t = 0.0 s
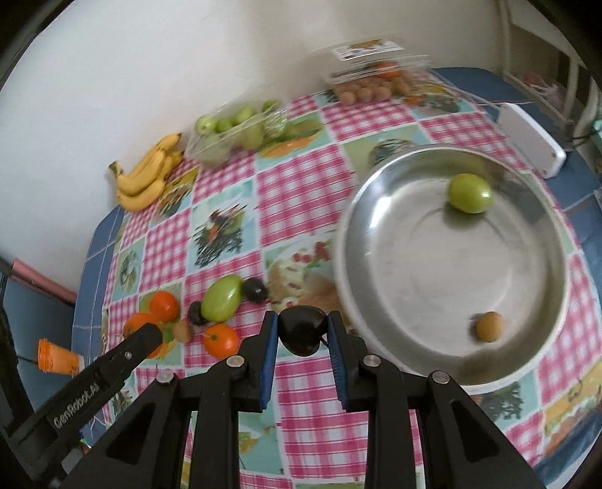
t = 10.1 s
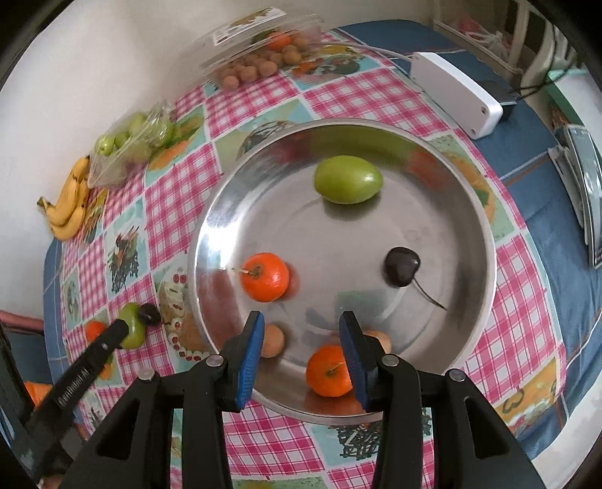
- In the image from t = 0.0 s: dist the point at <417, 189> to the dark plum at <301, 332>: 195 millimetres.
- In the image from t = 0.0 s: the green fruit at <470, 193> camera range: 165 millimetres.
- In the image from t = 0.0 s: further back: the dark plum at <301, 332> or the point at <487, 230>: The point at <487, 230>.
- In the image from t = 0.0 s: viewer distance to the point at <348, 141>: 279 millimetres.
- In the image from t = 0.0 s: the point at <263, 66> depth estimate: 323 millimetres.
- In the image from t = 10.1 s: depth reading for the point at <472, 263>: 133 millimetres.
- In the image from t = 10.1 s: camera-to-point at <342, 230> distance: 185 millimetres.
